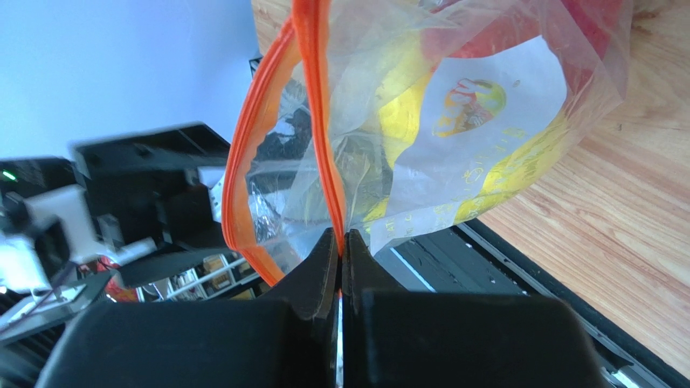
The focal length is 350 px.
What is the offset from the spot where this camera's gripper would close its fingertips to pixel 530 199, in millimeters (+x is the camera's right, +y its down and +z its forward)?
(162, -12, 143)

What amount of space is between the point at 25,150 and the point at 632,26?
84.0 cm

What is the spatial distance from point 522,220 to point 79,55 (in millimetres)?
713

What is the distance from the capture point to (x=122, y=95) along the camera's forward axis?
25.43 inches

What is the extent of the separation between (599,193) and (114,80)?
73.7 cm

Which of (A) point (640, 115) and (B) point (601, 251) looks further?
(B) point (601, 251)

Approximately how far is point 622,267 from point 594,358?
287 mm

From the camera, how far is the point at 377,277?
8.8cm

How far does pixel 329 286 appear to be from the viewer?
0.279ft

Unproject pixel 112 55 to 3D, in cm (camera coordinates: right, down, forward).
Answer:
(-40.2, -24.2, 60.6)

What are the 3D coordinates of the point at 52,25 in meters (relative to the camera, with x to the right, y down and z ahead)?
(-0.459, -0.268, 0.549)

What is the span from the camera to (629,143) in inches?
8.46

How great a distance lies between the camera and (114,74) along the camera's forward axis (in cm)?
62.3

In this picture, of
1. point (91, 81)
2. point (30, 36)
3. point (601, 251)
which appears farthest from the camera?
point (91, 81)

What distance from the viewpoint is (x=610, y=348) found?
0.951 ft

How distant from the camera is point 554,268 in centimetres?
30.0

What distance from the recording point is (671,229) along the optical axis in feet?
0.702

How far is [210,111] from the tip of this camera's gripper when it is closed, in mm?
688

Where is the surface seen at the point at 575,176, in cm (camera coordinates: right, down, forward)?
(17.2, -1.2, 25.2)

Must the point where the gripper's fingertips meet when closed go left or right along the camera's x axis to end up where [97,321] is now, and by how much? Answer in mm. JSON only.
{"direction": "left", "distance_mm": 23}

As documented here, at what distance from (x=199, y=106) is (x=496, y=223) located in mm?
634

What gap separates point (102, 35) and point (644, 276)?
0.780 meters

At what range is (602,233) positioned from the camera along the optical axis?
25.2cm

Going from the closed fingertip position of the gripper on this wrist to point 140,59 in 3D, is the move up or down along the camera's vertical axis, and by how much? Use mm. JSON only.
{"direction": "up", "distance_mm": 262}

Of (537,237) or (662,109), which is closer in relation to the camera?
(662,109)

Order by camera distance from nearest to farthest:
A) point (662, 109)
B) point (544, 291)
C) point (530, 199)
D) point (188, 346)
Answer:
point (188, 346) < point (662, 109) < point (530, 199) < point (544, 291)

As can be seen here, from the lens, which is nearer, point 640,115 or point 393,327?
point 393,327
